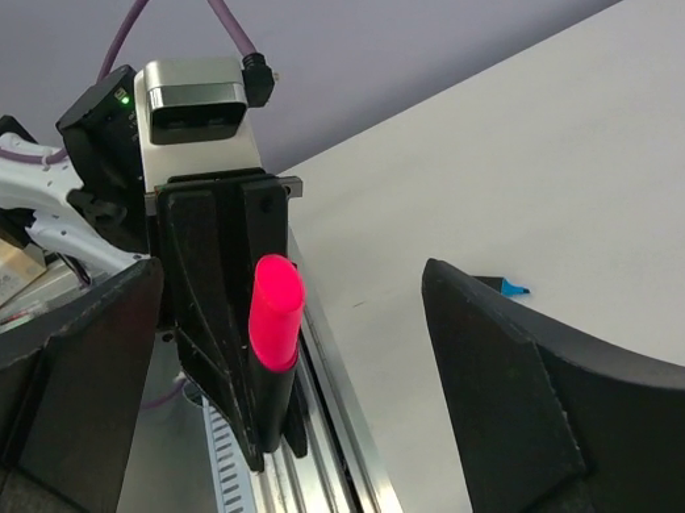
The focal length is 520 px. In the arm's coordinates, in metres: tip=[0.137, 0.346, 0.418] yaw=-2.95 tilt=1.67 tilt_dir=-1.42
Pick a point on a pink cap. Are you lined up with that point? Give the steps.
Pink cap: pixel (279, 296)
Going straight down, the gripper lands: below the picture
Error right in the picture ~ -0.013 m
Error up in the picture ~ 0.008 m
Picture right, in the arm's axes = (cos(yaw), sin(yaw)) = (cos(-2.95), sin(-2.95)) = (-0.982, -0.190)
Picture up, in the arm's axes = (-sin(yaw), cos(yaw)) = (0.190, -0.982)
Move = error right * picture right + error up * picture up = -0.013 * (-0.982, -0.190) + 0.008 * (0.190, -0.982) = (0.014, -0.005) m
Target = tip + move = (0.137, 0.346) + (0.014, -0.005) = (0.151, 0.341) m
Length of the move = sqrt(0.014**2 + (-0.005)**2) = 0.015 m
Lined up (within 0.02 m)? 0.015 < 0.02, so yes
